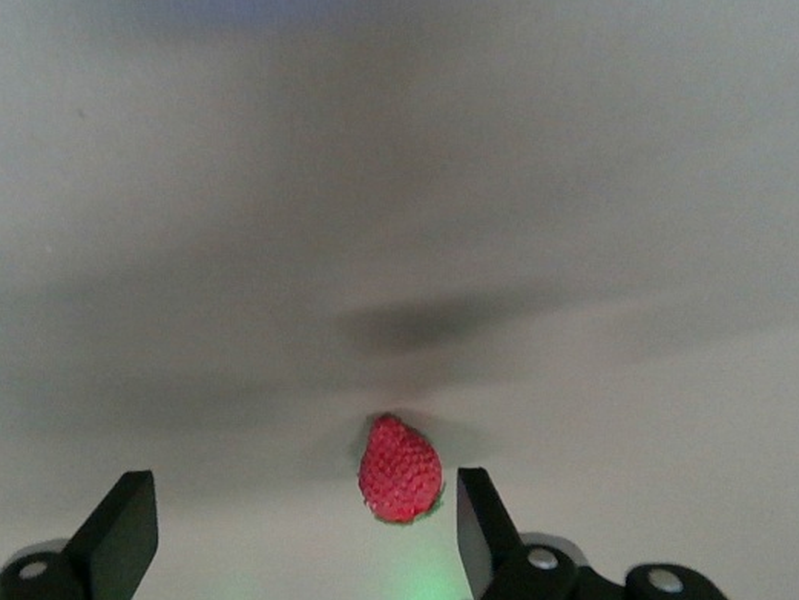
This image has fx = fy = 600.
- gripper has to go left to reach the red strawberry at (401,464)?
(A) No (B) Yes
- A
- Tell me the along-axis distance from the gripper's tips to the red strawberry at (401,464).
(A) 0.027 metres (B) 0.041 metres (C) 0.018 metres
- B
